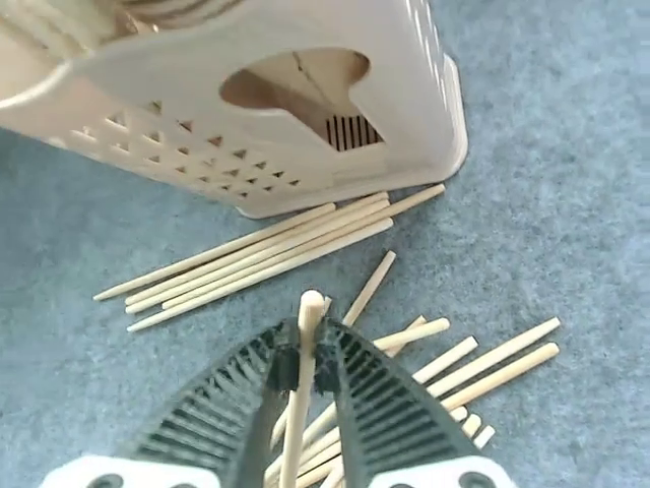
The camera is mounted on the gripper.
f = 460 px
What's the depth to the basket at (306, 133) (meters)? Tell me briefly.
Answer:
The basket at (306, 133) has a depth from the camera of 0.18 m.
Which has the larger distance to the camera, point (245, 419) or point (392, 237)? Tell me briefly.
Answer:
Of point (245, 419) and point (392, 237), the more distant from the viewpoint is point (392, 237).
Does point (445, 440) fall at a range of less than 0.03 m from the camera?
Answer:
No.
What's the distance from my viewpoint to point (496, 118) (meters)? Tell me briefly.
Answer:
Point (496, 118) appears at a camera distance of 0.23 m.
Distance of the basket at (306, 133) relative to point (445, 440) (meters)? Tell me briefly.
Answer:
The Euclidean distance from point (445, 440) to the basket at (306, 133) measures 0.13 m.
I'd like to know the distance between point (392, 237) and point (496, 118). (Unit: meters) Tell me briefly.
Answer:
Measured in 3D, the distance from point (392, 237) to point (496, 118) is 0.08 m.
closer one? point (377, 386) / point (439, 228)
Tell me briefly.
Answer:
Point (377, 386) and point (439, 228) differ in depth, and the closer of them is point (377, 386).
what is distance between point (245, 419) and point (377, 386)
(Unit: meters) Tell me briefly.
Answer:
The segment joining point (245, 419) and point (377, 386) has a length of 0.03 m.
